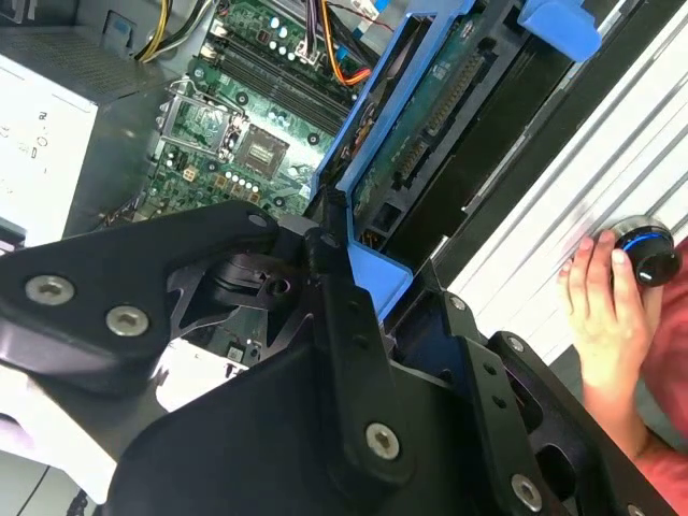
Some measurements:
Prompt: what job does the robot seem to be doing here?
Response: it looks like it's working on the inside of an open desktop computer, maybe assembling or taking it apart.

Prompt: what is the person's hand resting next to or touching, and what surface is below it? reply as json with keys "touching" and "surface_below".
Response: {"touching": "a round black device with a blue light", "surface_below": "a light ridged surface"}

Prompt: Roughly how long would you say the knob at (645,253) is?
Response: It measures roughly 0.076 metres.

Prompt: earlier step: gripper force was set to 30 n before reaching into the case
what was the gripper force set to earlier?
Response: 30 n

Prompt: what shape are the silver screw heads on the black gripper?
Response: they're round, with a small socket in the middle.

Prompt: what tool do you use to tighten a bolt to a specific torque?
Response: a torque wrench

